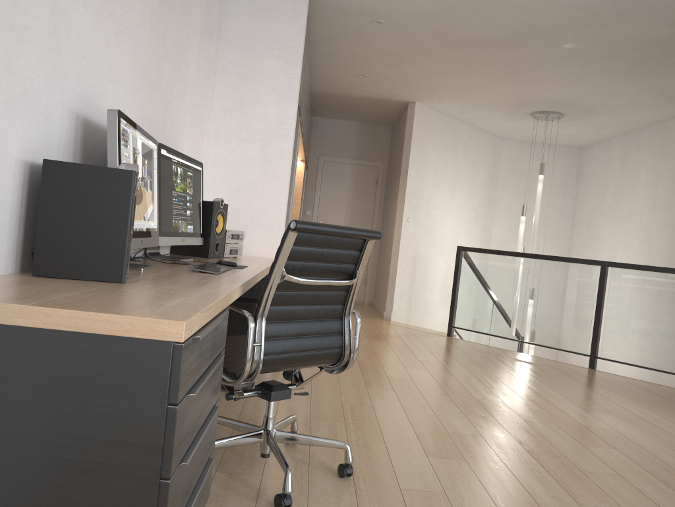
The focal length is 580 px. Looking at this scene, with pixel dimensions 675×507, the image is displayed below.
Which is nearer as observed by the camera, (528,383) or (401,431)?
(401,431)

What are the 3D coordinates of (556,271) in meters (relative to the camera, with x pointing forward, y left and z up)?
(5.69, -2.13, -0.18)

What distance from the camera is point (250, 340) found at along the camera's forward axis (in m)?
1.96

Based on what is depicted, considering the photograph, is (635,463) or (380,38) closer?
(635,463)

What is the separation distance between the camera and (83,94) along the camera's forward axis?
198 cm

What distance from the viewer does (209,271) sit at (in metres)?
2.34

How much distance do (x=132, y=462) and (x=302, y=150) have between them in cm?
564

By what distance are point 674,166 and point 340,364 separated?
573 centimetres

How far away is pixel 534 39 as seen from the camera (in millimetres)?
4705

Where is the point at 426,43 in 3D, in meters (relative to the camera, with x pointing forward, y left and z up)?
(5.07, -0.77, 1.82)

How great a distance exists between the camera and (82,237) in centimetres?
165

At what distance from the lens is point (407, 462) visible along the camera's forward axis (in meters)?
2.57

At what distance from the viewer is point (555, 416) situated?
11.8 feet

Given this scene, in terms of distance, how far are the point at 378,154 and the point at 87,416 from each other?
7875 mm

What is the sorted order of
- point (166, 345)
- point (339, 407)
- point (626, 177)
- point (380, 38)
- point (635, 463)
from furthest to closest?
point (626, 177), point (380, 38), point (339, 407), point (635, 463), point (166, 345)

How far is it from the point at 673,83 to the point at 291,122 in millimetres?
3712

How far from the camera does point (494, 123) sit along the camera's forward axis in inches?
310

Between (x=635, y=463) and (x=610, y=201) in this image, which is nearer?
(x=635, y=463)

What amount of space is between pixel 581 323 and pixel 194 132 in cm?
393

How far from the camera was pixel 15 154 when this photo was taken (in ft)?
5.21

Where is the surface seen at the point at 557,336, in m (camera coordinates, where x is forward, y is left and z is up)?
(5.65, -2.13, -0.80)

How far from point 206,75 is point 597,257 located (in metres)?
6.18

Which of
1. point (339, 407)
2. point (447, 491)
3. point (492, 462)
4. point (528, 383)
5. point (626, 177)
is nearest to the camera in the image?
point (447, 491)
